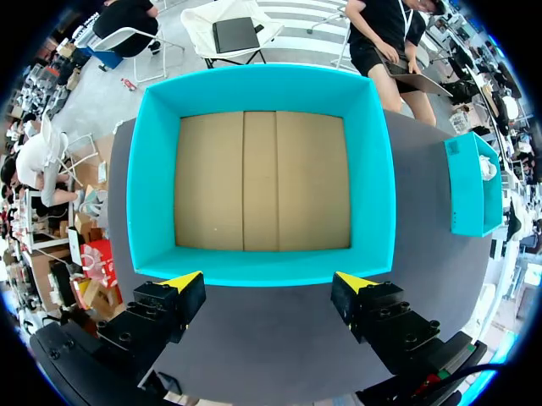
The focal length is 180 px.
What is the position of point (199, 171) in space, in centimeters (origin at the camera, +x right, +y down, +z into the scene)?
(-13.8, -7.0, 32.9)

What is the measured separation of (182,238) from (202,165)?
6.04 inches

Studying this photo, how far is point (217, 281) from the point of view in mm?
198

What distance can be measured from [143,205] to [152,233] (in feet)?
0.168

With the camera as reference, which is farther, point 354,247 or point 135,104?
point 135,104

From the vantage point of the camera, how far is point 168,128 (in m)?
0.285

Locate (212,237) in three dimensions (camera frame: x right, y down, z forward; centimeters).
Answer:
(-10.8, 5.8, 32.9)

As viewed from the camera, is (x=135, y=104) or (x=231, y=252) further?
(x=135, y=104)

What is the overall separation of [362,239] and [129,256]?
0.521 m

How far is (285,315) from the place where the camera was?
33.9 cm

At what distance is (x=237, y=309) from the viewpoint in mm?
338

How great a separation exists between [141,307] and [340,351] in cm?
51.7

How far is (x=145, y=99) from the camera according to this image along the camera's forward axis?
197 millimetres

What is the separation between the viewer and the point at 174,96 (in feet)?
0.795

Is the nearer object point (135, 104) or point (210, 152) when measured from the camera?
point (210, 152)

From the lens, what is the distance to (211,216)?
1.081ft

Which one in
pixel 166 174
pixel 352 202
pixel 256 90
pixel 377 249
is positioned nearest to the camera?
pixel 377 249

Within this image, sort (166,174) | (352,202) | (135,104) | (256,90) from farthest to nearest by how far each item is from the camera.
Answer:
(135,104)
(352,202)
(166,174)
(256,90)

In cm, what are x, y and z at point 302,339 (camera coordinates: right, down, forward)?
(8.0, 32.0, 34.0)

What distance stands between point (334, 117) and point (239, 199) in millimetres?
263

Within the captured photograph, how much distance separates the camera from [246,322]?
339mm

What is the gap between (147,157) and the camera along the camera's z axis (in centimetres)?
23.6

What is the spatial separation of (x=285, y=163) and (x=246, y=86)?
0.160 meters
